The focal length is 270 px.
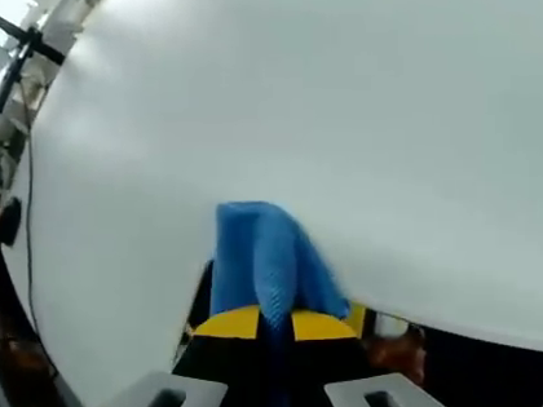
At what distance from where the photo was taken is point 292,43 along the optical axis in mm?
175

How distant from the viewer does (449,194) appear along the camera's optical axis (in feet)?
0.40

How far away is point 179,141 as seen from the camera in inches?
7.65

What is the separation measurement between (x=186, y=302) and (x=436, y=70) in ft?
0.72

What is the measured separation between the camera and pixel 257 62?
18.3 centimetres

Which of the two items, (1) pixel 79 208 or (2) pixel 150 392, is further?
(1) pixel 79 208

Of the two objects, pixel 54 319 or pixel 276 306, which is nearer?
pixel 276 306

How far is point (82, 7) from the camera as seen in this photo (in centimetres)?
250.5

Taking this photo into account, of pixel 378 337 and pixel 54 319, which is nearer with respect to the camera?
pixel 378 337

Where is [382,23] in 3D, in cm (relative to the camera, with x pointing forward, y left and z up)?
(15.3, -8.1, 12.6)

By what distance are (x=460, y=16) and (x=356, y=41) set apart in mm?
93

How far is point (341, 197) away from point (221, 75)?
13.2 cm

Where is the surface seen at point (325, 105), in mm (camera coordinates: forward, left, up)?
(157, -33, 59)

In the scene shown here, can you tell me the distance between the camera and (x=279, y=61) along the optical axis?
0.18m

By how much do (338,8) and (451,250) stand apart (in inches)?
7.36

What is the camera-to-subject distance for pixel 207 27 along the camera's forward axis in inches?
8.54

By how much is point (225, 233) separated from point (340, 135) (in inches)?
3.32

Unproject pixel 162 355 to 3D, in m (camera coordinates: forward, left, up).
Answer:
(0.163, 0.077, -0.111)

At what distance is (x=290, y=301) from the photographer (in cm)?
10.6

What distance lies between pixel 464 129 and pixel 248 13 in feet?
0.65

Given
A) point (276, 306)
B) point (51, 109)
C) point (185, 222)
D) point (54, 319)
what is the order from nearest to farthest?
point (276, 306), point (185, 222), point (54, 319), point (51, 109)

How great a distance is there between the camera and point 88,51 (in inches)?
13.27

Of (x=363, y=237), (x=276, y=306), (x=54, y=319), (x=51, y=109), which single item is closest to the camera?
(x=276, y=306)
